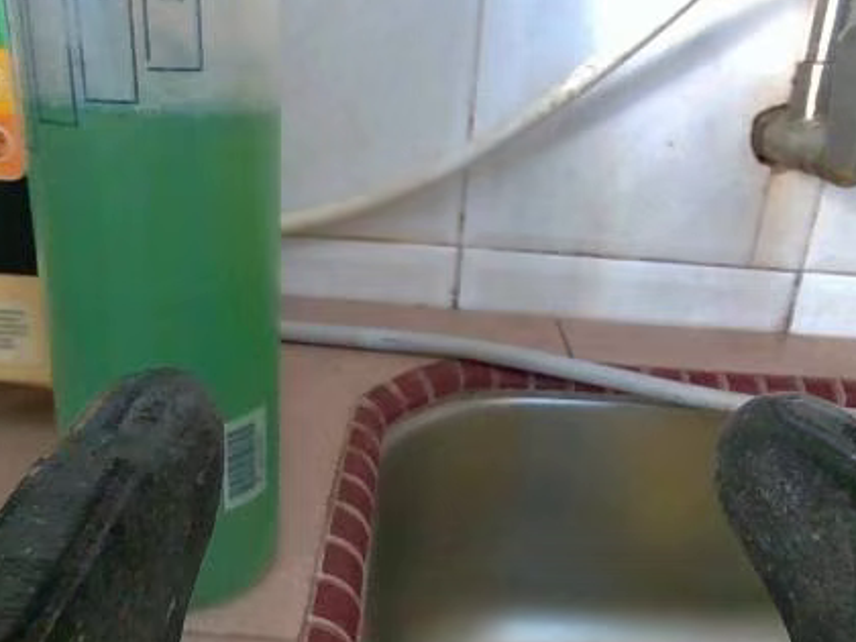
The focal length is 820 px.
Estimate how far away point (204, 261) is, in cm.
19.1
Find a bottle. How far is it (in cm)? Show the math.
Pixel: (157, 321)
Endpoints: (36, 240), (281, 234)
Span in the image = sqrt((281 - 36)^2 + (240 - 234)^2) = 245 px
Physical span: about 5.8 cm
Depth = focal length * physical span / span in the image = 820 * 5.8 / 245 = 19.4 cm
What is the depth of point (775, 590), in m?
0.09
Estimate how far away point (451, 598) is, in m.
0.40
